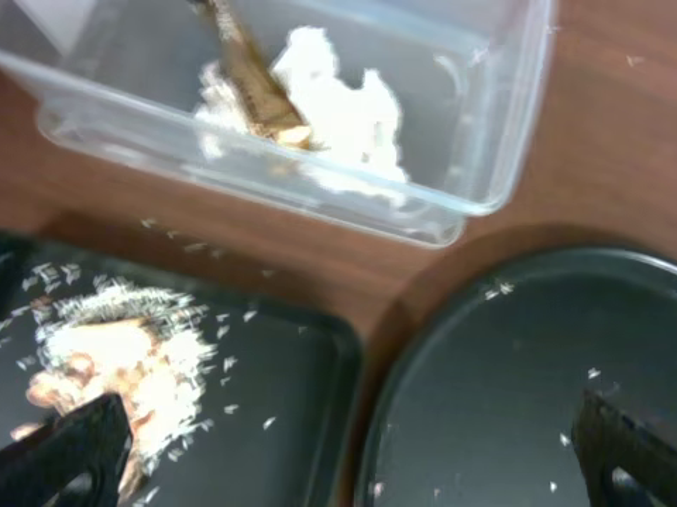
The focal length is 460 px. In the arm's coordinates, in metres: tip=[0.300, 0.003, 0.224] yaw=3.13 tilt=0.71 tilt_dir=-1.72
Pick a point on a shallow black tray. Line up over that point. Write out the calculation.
Shallow black tray: at (313, 380)
Where the gripper would land: (315, 382)
Error right in the picture ≈ -0.001 m
Error up in the picture ≈ 0.002 m
Picture right, in the arm's axes = (cos(yaw), sin(yaw)) = (cos(3.13), sin(3.13)) = (-1.000, 0.012)
Picture up, in the arm's axes = (-sin(yaw), cos(yaw)) = (-0.012, -1.000)
Move = error right × picture right + error up × picture up = -0.001 × (-1.000, 0.012) + 0.002 × (-0.012, -1.000) = (0.001, -0.002) m
New position = tip + move = (0.300, 0.003) + (0.001, -0.002) = (0.301, 0.001) m
Length of the move = √(0.001² + (-0.002)²) = 0.002 m
Lined up to begin with (within 0.02 m)? 0.002 < 0.02, so yes
